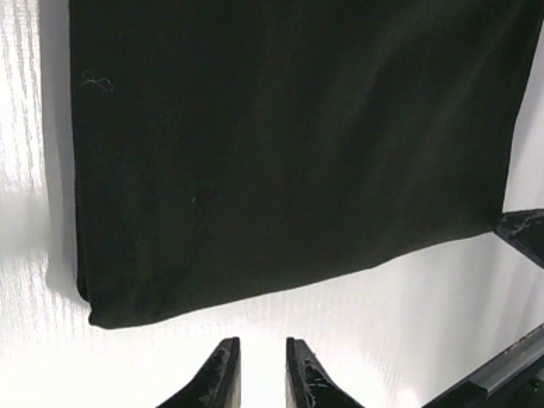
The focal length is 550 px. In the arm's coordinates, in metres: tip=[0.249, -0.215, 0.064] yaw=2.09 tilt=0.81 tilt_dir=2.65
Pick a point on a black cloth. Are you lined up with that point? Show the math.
Black cloth: pixel (296, 110)
Going straight down, the gripper lands at: (177, 294)
Error right in the image ≈ 0.055 m
Error up in the image ≈ 0.050 m
Image right, in the arm's axes = (cos(yaw), sin(yaw)) = (cos(2.09), sin(2.09)) = (-0.496, 0.868)
Image up, in the arm's axes = (-sin(yaw), cos(yaw)) = (-0.868, -0.496)
Move = error right × image right + error up × image up = 0.055 × (-0.496, 0.868) + 0.050 × (-0.868, -0.496) = (-0.071, 0.023) m
Target = tip + move = (0.249, -0.215) + (-0.071, 0.023) = (0.178, -0.192) m
Length of the move = √((-0.071)² + 0.023²) = 0.075 m
Lined up (within 0.02 m)? 0.075 ≥ 0.02, so no
